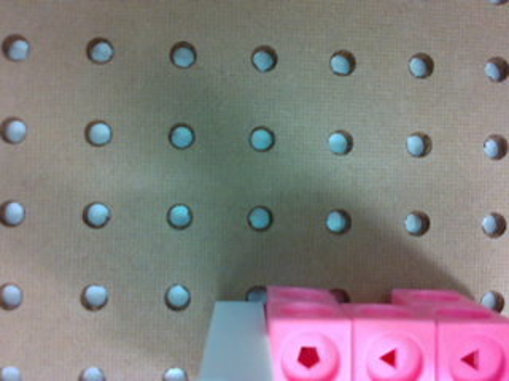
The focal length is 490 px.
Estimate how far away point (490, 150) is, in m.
0.163
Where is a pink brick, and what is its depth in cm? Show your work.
Pixel: (393, 337)
Opposite edges: (353, 342), (435, 342)
Span in pixels = 435 - 353 = 82 px
Real span ≈ 2.0 cm
Distance = focal length * real span / span in pixels = 490 * 2.0 / 82 = 12.0 cm
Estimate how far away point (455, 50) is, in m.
0.160
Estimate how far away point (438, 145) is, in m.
0.159
